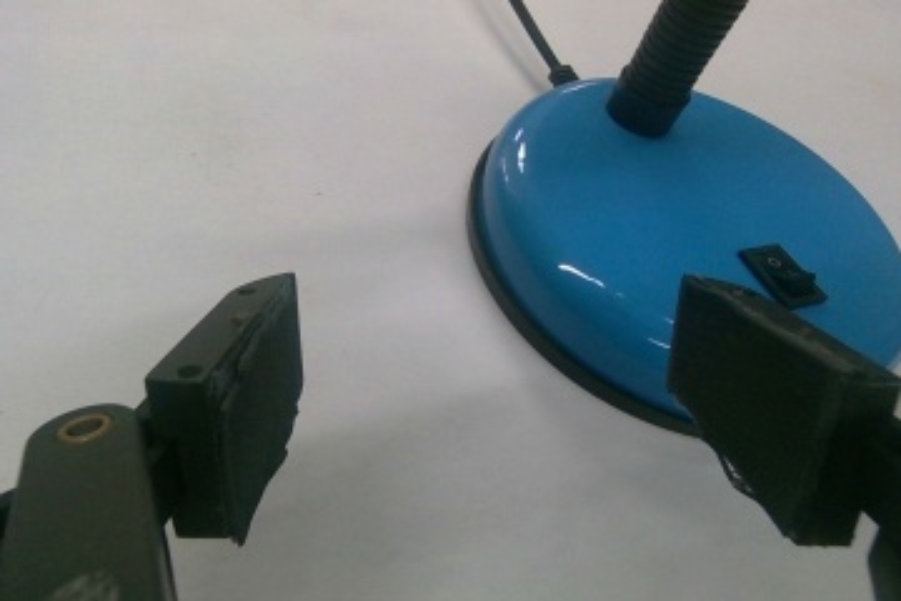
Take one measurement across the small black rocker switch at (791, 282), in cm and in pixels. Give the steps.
True size ≈ 2.0 cm
Edge pixels: (760, 247), (809, 303)
Apparent size = √((809 − 760)² + (303 − 247)²) = 74 px
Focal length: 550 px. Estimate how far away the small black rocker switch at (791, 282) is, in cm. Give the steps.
Depth = focal length × true size / apparent size = 550 × 2.0 / 74 = 14.9 cm
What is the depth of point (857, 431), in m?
0.065
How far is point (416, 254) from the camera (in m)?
0.165
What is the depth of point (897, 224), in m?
0.222
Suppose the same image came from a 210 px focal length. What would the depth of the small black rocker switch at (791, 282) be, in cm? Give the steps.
Depth = focal length × true size / apparent size = 210 × 2.0 / 74 = 5.7 cm
